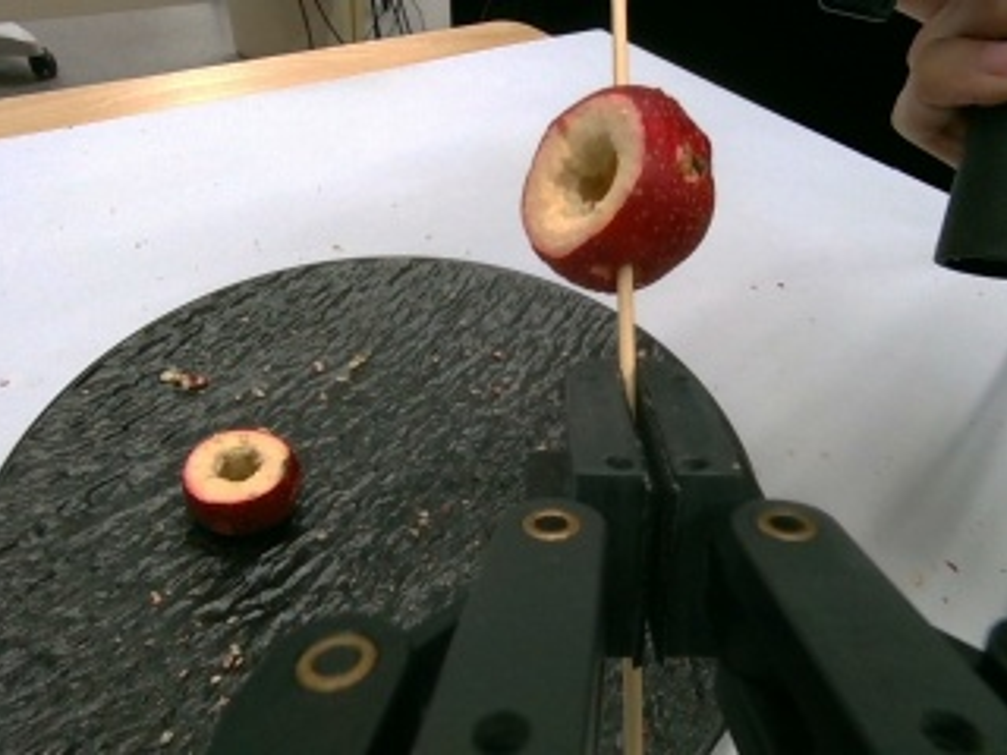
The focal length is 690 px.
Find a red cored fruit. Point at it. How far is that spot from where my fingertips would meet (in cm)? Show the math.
Where the fingertips would meet: pixel (613, 423), depth ≈ 11.4 cm
Red cored fruit: pixel (240, 467), depth ≈ 18.9 cm
Forward = object depth - fingertip depth = 18.9 - 11.4 = 7.5 cm
Right of the fingertips ≈ -9.7 cm
Down from the fingertips ≈ 1.7 cm
Straight-line distance = √(forward² + right² + down²) = √(7.5² + (-9.7)² + 1.7²) = 12.4 cm
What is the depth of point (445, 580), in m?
0.188
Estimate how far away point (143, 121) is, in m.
0.361
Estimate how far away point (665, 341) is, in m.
0.292
